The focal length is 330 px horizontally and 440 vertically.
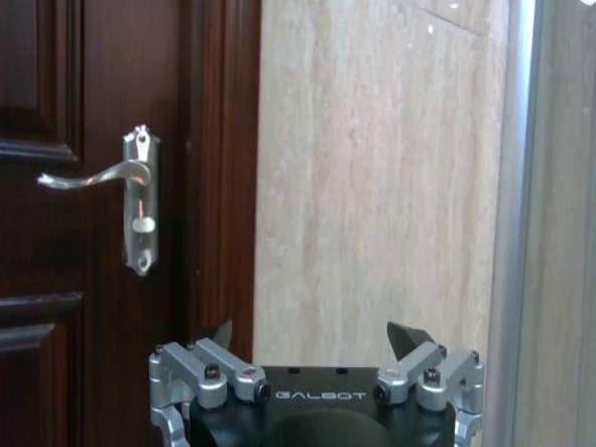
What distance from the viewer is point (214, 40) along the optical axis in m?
0.349

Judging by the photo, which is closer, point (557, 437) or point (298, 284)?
point (298, 284)

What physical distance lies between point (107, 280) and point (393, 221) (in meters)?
0.395

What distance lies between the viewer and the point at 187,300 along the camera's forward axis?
0.388 m

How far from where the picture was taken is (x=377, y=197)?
0.468 meters

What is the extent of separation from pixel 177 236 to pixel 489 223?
1.722ft

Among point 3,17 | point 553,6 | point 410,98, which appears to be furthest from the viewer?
point 553,6

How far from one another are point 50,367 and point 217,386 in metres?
0.392

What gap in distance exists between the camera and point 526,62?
1.863 feet

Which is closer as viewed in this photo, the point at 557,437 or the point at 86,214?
the point at 86,214

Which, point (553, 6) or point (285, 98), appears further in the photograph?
point (553, 6)

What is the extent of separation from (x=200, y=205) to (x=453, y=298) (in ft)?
1.417

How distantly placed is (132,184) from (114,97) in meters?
0.084

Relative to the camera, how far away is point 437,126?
0.514 m

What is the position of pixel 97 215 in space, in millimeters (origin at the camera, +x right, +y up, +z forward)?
(-249, 8, 401)

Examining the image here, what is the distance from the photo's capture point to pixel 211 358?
5.49 inches

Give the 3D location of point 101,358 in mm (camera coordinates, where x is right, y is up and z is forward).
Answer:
(-251, -129, 412)

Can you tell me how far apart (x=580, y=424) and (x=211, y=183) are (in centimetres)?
61.6

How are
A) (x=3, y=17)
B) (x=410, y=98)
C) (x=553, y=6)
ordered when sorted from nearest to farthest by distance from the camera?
1. (x=3, y=17)
2. (x=410, y=98)
3. (x=553, y=6)

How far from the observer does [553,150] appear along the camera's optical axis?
21.81 inches

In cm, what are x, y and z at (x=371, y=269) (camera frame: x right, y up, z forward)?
(10.6, -5.0, 47.1)

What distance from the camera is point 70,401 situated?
0.401 meters

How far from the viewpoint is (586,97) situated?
520 mm
